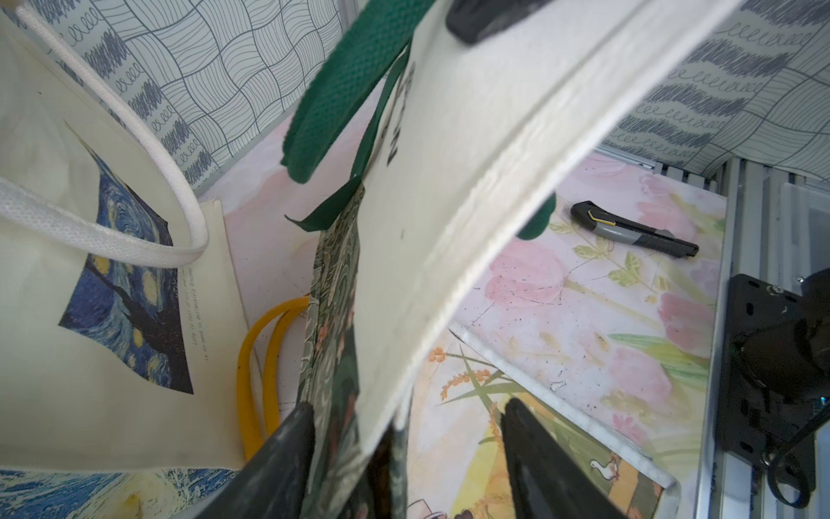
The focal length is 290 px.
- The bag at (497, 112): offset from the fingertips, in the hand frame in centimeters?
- 1.8 centimetres to the right, 8.5 centimetres up, 0.3 centimetres forward
